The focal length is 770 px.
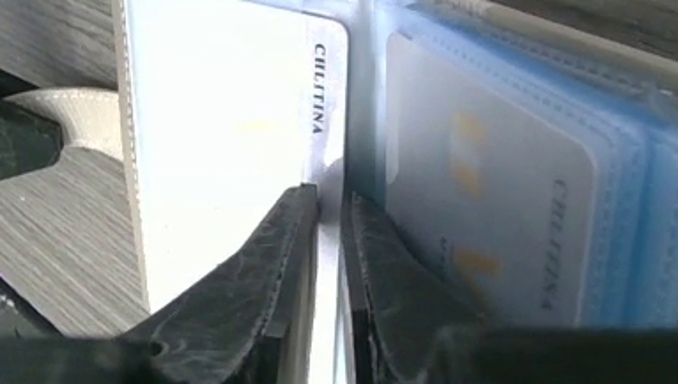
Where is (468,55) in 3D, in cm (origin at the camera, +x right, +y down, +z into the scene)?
(2.0, -2.1, 11.6)

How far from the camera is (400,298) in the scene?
0.301 ft

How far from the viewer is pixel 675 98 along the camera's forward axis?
0.107 m

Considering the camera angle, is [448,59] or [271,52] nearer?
[448,59]

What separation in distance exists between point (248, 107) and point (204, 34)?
1.8 centimetres

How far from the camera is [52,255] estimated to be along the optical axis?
25.9 centimetres

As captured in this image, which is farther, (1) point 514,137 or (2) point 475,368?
(1) point 514,137

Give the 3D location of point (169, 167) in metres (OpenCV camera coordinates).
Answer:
(-0.039, -0.006, 0.178)

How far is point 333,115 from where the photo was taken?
0.143 meters

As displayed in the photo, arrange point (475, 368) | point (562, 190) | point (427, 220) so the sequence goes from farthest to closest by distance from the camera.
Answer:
point (427, 220)
point (562, 190)
point (475, 368)

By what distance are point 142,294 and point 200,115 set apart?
66 millimetres

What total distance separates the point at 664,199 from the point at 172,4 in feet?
0.345

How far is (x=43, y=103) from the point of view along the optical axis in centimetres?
21.0

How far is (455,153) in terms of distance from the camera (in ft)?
0.397

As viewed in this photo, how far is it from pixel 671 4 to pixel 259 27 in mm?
75

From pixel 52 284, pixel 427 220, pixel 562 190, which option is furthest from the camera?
pixel 52 284

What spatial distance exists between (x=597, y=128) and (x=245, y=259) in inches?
1.98

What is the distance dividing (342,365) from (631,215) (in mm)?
85

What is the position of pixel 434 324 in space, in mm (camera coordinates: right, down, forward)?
(10, 14, 84)

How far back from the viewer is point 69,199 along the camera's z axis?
0.781 feet

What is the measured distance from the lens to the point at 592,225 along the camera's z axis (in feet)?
0.330

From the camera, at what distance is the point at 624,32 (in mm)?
110

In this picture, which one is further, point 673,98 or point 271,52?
point 271,52
